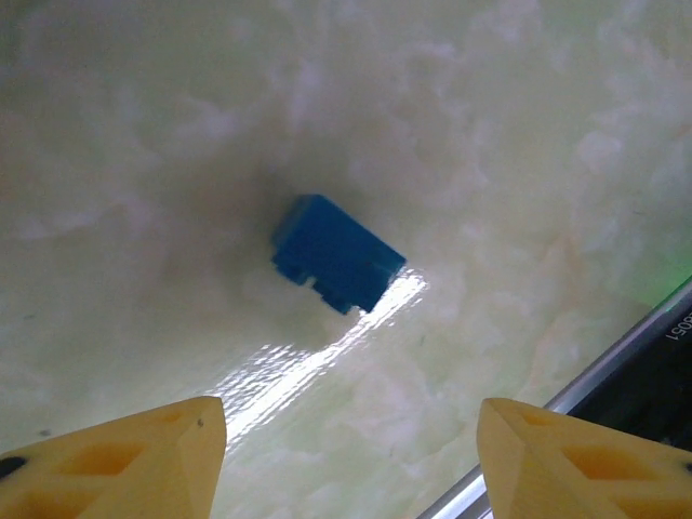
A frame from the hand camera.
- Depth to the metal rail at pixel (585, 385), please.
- 0.186 meters.
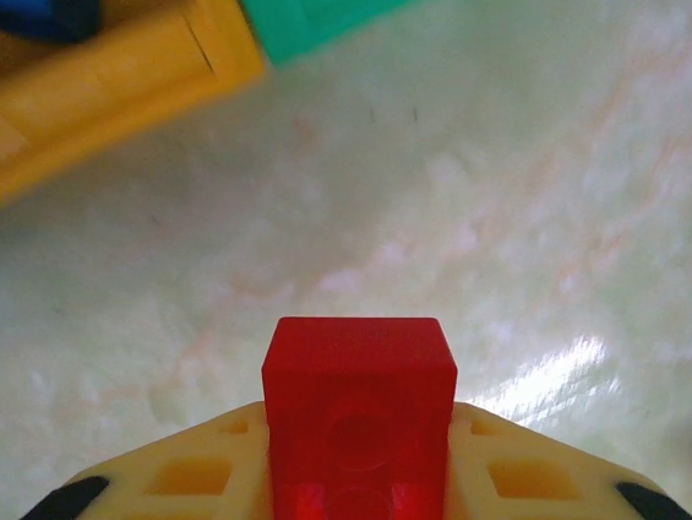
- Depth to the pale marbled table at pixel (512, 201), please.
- 0.187 meters.
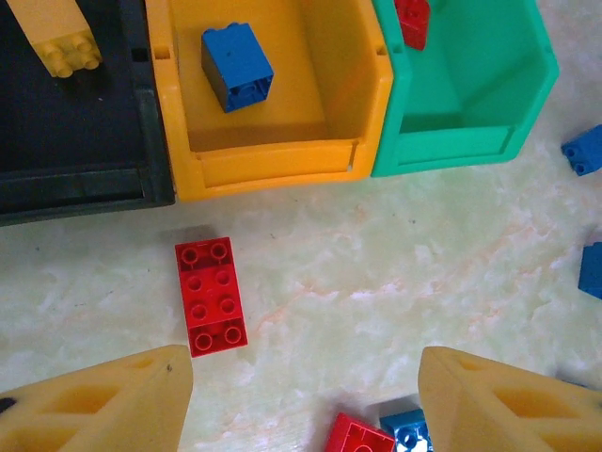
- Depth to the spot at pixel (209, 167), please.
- 0.200 meters.
